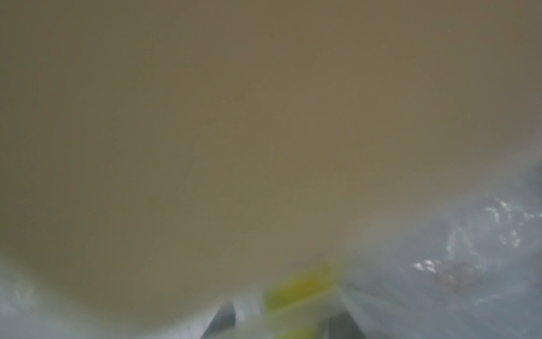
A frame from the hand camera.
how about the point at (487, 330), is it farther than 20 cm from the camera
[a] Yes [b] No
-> [b]
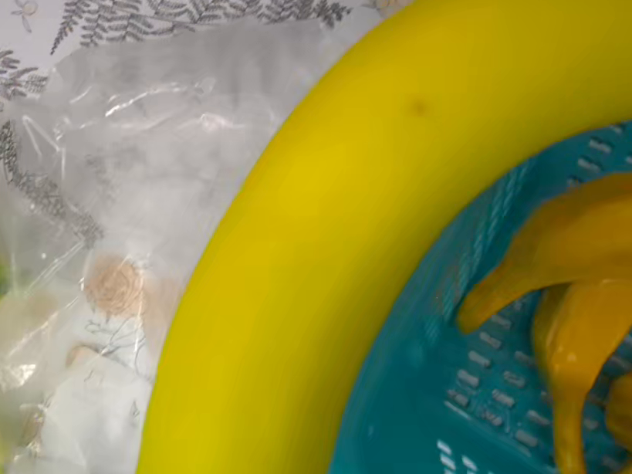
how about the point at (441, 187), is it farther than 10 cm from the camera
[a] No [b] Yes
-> [a]
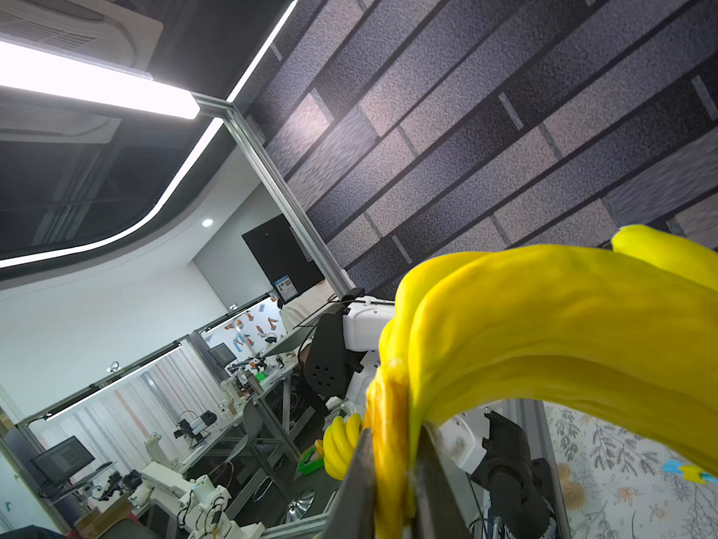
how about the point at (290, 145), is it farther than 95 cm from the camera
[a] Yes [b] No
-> [b]
